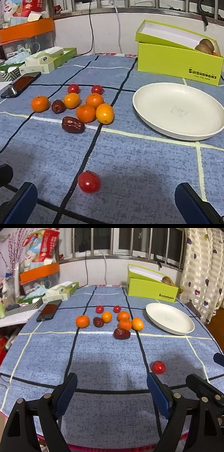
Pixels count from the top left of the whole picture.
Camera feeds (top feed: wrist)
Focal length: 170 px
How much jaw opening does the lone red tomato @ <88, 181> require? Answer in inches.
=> Best guess: 1.1in.
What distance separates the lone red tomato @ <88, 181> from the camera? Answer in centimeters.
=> That's 19.4cm.
